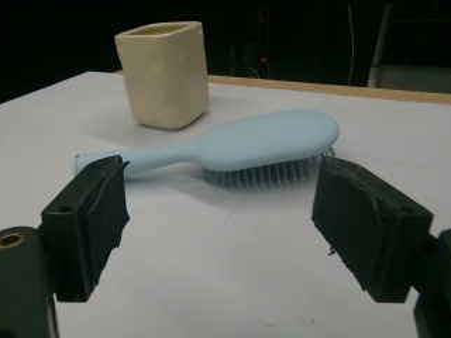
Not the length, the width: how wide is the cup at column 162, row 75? I'd put it at 9.6 cm.
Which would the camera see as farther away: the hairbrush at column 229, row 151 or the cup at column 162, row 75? Looks like the cup.
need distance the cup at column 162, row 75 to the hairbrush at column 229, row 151 Estimated: 13.4 cm.
